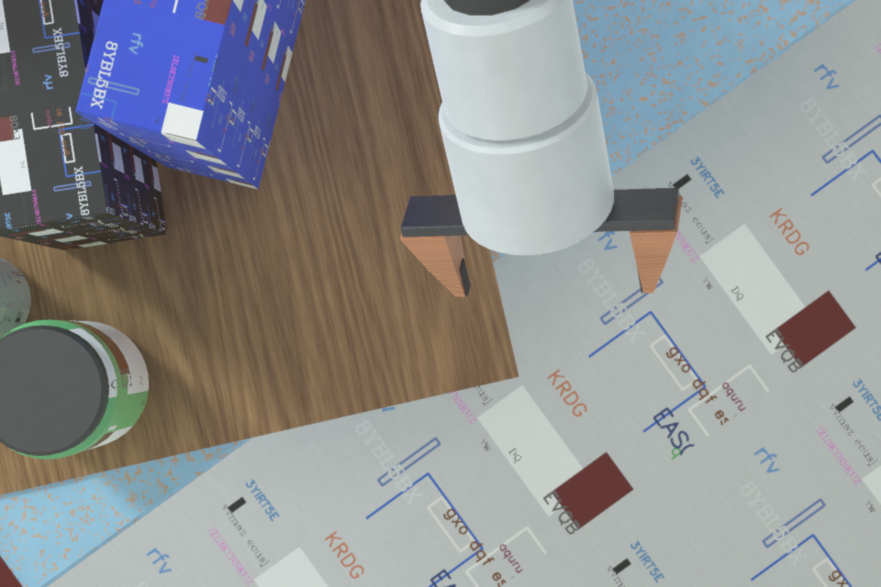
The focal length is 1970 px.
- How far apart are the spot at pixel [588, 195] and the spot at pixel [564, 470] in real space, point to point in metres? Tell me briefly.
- The distance is about 1.21 metres.
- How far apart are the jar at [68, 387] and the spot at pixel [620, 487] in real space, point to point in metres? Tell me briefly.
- The distance is about 1.10 metres.
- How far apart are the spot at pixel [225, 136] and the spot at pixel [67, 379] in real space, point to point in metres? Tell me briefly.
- The distance is about 0.16 metres.
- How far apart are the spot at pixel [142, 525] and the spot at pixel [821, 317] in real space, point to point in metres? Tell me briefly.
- The distance is about 0.74 metres.
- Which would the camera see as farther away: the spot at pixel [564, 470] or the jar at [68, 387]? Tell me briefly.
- The spot at pixel [564, 470] is further away.
